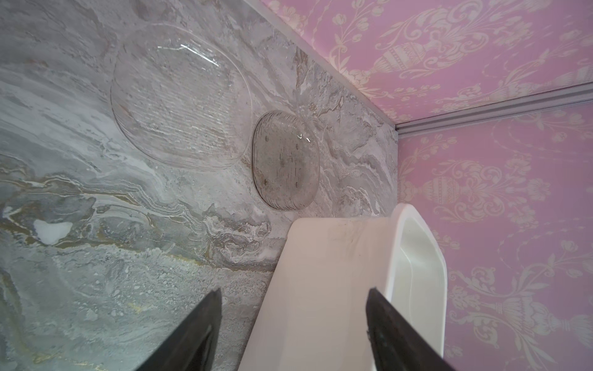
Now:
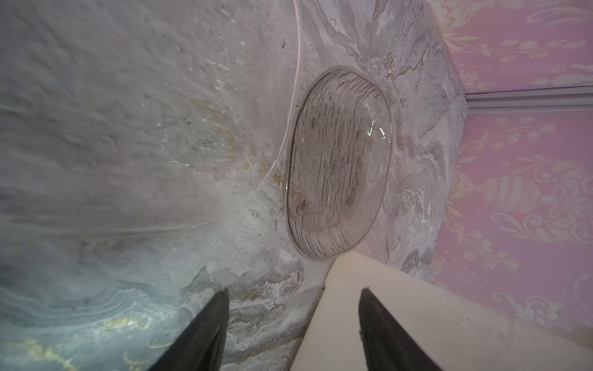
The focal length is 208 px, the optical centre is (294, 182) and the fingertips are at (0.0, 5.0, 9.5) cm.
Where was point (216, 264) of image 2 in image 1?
[219, 203]
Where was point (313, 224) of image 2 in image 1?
[273, 195]
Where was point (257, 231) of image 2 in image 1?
[239, 191]
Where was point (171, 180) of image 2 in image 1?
[199, 159]
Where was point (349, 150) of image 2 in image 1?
[292, 154]
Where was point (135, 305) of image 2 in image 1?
[183, 213]
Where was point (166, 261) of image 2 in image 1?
[197, 195]
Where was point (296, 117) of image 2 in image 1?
[253, 133]
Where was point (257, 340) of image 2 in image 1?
[243, 259]
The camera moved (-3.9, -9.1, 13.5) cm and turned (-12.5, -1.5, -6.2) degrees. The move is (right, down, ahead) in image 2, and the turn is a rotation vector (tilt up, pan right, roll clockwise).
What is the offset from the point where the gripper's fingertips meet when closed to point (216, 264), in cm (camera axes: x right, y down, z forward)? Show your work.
Match in image 1: (219, 203)
Lens distortion: small
Without the rotation = (219, 203) rotated by (12.5, 1.5, 6.2) degrees = (225, 150)
Shift in y = 150 - 264 = -114 px
Pixels from centre = 150 - 182 = -32 px
Depth = (focal length * move down - pixels from centre * move ahead) / shift = (208 * (-9.1) - (-32) * 13.5) / (-114) = (-1892.8 - (-432)) / (-114) = -1460.8 / (-114) = 12.8 cm
Right of the camera: about -4.8 cm
Down from the camera: about 4.7 cm
From the fingertips = (right, down, depth) - fingertips = (-4.8, 4.7, 12.8) - (0.0, 5.0, 9.5) = (-4.8, -0.3, 3.3) cm
Between the fingers? no
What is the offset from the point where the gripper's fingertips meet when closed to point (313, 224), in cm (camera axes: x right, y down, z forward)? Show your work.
Match in image 1: (273, 195)
Lens distortion: small
Without the rotation = (273, 195) rotated by (12.5, 1.5, 6.2) degrees = (279, 147)
Shift in y = 147 - 224 = -77 px
Pixels from centre = 147 - 182 = -35 px
Depth = (focal length * move down - pixels from centre * move ahead) / shift = (208 * (-9.1) - (-35) * 13.5) / (-77) = (-1892.8 - (-472.5)) / (-77) = -1420.3 / (-77) = 18.4 cm
Right of the camera: about 1.7 cm
Down from the camera: about 3.5 cm
From the fingertips = (right, down, depth) - fingertips = (1.7, 3.5, 18.4) - (0.0, 5.0, 9.5) = (1.7, -1.5, 8.9) cm
Between the fingers? no
